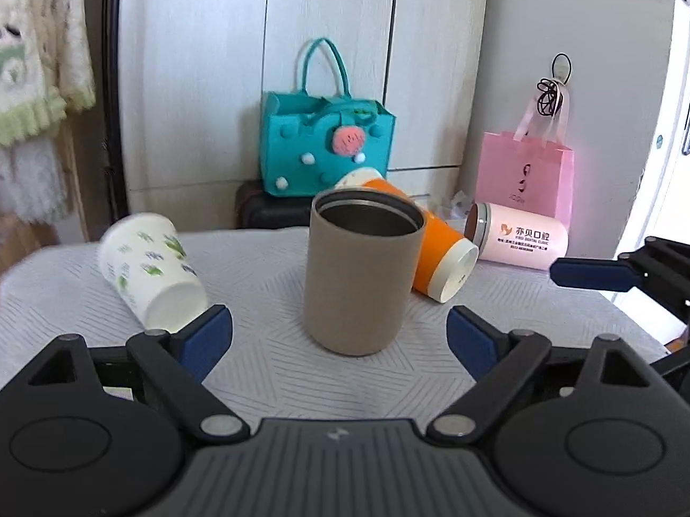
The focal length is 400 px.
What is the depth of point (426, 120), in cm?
115.4
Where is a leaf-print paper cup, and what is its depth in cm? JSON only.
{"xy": [139, 253], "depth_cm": 25.4}
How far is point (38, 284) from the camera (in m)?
0.272
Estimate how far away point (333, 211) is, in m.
0.259
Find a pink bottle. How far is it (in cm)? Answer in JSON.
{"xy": [509, 237], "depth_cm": 37.3}
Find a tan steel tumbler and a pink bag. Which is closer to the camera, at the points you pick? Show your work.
Tan steel tumbler: pixel (349, 299), depth ~ 24.2 cm
Pink bag: pixel (526, 174), depth ~ 94.0 cm
Compare the depths: 24.2 < 94.0
Answer: tan steel tumbler
